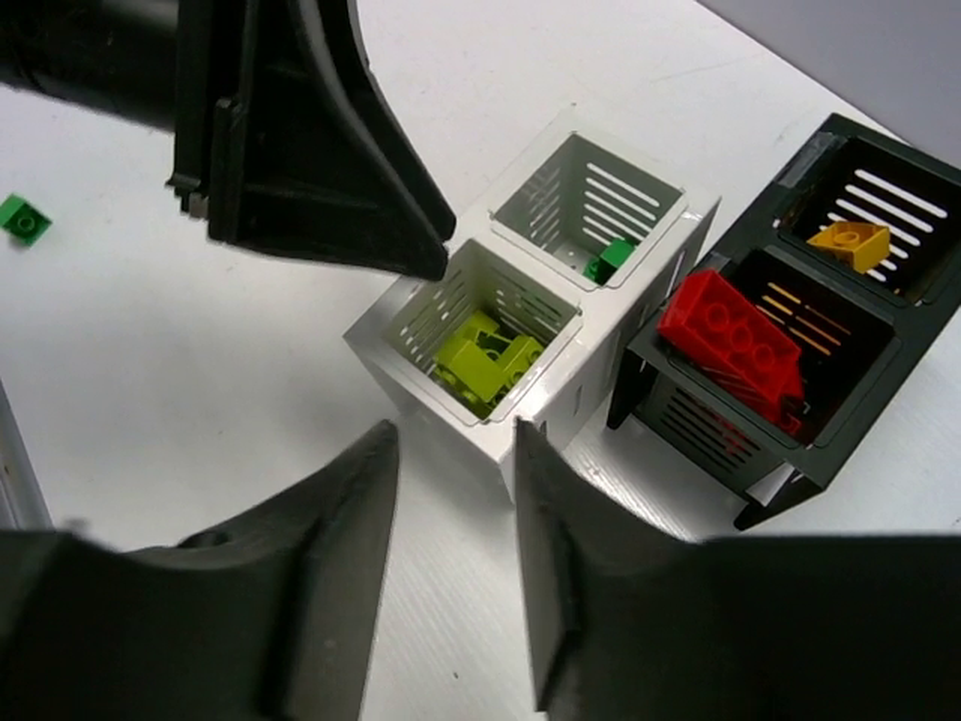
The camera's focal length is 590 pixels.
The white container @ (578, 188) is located 271 mm from the end effector's fingertips.
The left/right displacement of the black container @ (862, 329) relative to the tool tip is 192 mm right.
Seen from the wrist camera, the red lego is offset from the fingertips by 111 mm right.
